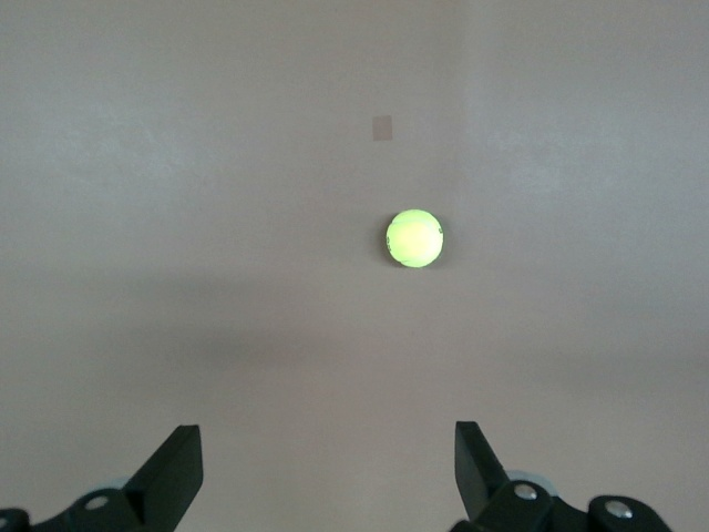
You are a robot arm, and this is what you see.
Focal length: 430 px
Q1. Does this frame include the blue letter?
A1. no

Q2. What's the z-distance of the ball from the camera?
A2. around 49.6 centimeters

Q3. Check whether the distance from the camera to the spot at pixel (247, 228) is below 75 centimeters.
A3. yes

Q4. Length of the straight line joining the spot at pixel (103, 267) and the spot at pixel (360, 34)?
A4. around 43.0 centimeters

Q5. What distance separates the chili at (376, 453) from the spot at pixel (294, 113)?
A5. no chili in this image

